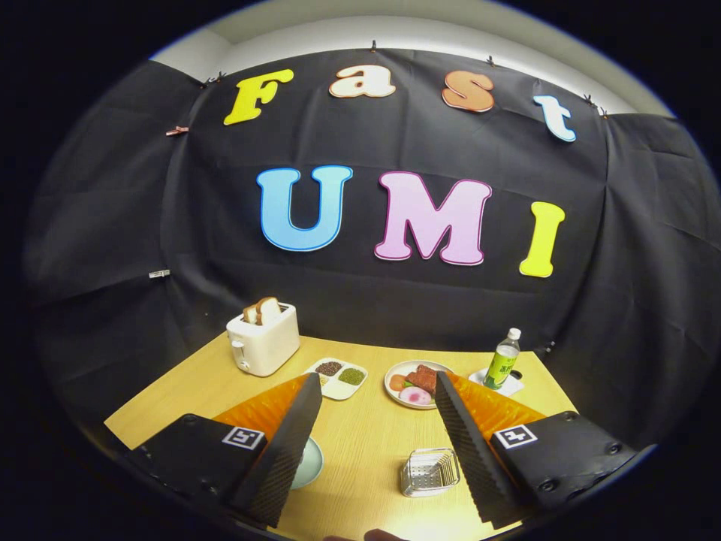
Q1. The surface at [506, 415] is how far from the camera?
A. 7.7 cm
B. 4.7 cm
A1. A

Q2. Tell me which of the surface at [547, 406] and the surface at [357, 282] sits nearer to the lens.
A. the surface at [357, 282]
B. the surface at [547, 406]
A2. B

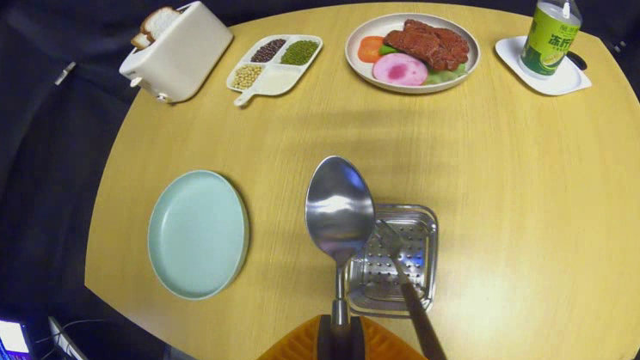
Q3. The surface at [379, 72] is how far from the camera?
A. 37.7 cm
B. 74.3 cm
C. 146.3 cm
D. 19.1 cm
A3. A

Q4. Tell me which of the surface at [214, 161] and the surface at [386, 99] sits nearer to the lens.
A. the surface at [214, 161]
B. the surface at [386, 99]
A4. B

